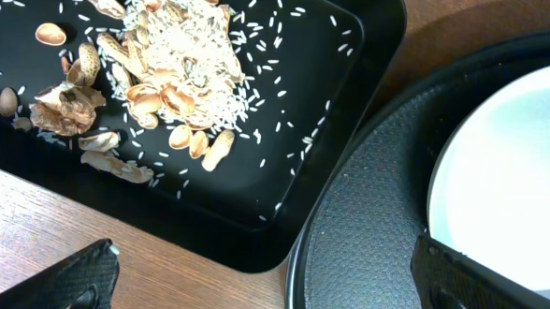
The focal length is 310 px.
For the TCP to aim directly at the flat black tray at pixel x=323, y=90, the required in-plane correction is 3.9 centimetres right and 1.6 centimetres up.
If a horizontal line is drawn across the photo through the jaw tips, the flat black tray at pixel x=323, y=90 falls above it.
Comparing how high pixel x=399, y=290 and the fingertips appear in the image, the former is lower.
